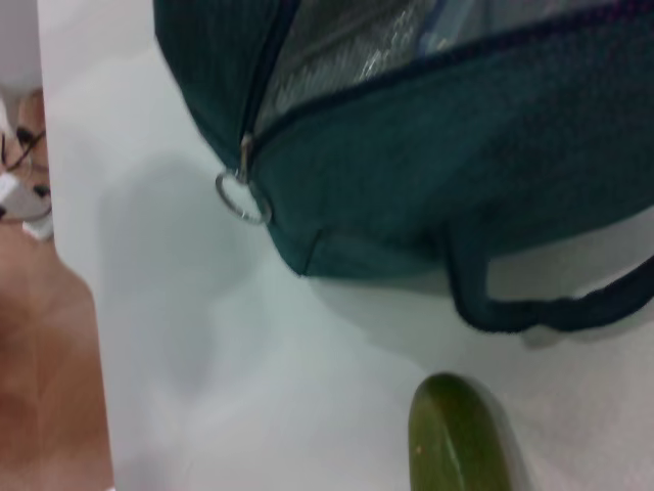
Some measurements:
<question>What depth would a depth sensor at the camera report for the point at column 280, row 400 in cm? Answer in a sentence.</question>
<answer>The point at column 280, row 400 sits 29.7 centimeters from the camera.</answer>
<question>Which of the point at column 157, row 305 and the point at column 122, row 166 is at the greater distance from the camera? Answer in a sentence.</question>
<answer>Given the point at column 157, row 305 and the point at column 122, row 166, the farther one from the lens is the point at column 122, row 166.</answer>
<question>I need to know which of the point at column 60, row 152 and the point at column 405, row 323 is farther from the camera. Answer in a sentence.</question>
<answer>From the camera's viewpoint, the farther of the point at column 60, row 152 and the point at column 405, row 323 is the point at column 60, row 152.</answer>
<question>How far is the point at column 59, row 95 located from the point at column 122, row 166 in cm? Answer in a sentence.</question>
<answer>The distance separating the point at column 59, row 95 and the point at column 122, row 166 is roughly 12.4 centimeters.</answer>
<question>How far is the point at column 59, row 95 from where the picture was taken in cm? Answer in a sentence.</question>
<answer>From the viewpoint of this photo, the point at column 59, row 95 is 49.6 centimeters away.</answer>
<question>Tell me the distance from the viewpoint to the point at column 183, row 403. I need it in cm. Answer in a sentence.</question>
<answer>The point at column 183, row 403 has a depth from the camera of 32.4 centimeters.</answer>
<question>Using depth, how far is the point at column 60, row 152 from the point at column 183, row 403 in cm? Answer in a sentence.</question>
<answer>Measured in 3D, the distance from the point at column 60, row 152 to the point at column 183, row 403 is 24.1 centimeters.</answer>
